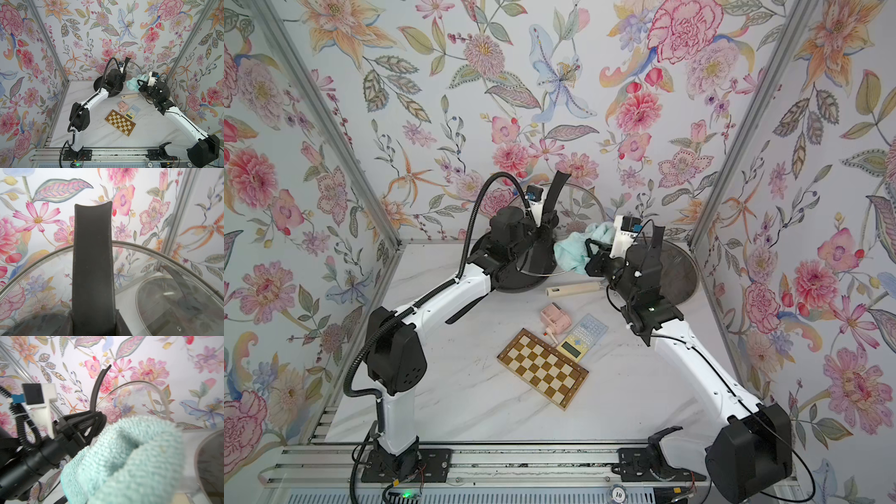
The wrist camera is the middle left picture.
> What's the distance from my viewpoint to the surface at (108, 323)? Measure in centimeters. Answer in a sentence.
The depth is 7.4 cm.
> Can you tell if the surface at (151, 180) is closer to the camera than the surface at (49, 218)? True or false?
False.
> Any idea how far the surface at (218, 283) is from the surface at (108, 323)? Measure in centimeters. Tell me briefly.
Around 64.9 cm, point to point.
> More than 62 cm between the camera and the surface at (18, 250)? True or false?
False.
> Estimate the distance between the camera and the surface at (218, 283). Measure in centimeters. Tell me briefly.
54.3 cm.
> camera to the surface at (164, 171) distance pls
Measure in centimeters. Tell me briefly.
Around 44.7 cm.
> Give me the depth of the surface at (175, 270). Measure in centimeters. Tell me briefly.
18.3 cm or so.
